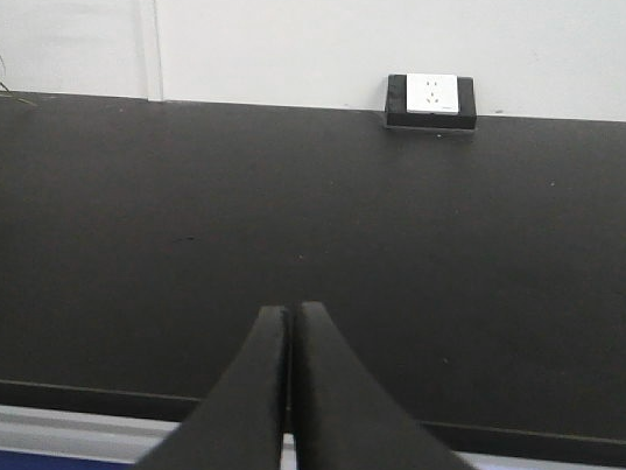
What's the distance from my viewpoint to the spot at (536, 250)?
about 24.4 in
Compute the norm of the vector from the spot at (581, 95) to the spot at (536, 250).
about 20.7 in
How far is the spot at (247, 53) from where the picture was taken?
about 40.3 in
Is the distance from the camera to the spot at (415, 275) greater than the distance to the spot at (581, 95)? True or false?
false
